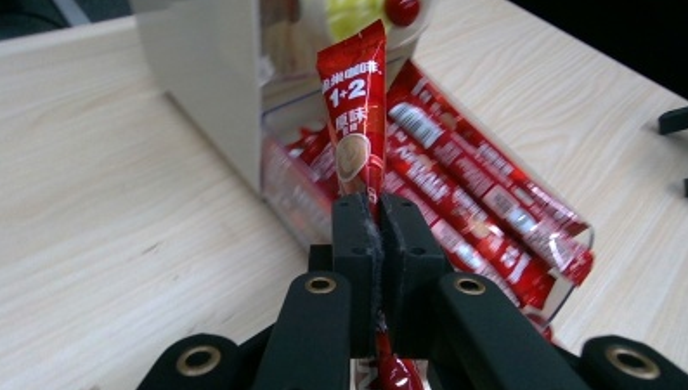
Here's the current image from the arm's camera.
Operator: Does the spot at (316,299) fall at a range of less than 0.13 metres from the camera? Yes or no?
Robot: yes
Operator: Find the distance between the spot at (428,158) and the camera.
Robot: 0.228 metres
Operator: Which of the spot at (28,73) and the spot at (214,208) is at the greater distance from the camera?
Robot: the spot at (28,73)
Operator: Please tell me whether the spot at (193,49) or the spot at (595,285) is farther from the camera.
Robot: the spot at (595,285)
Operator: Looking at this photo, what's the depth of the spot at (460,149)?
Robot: 0.224 metres
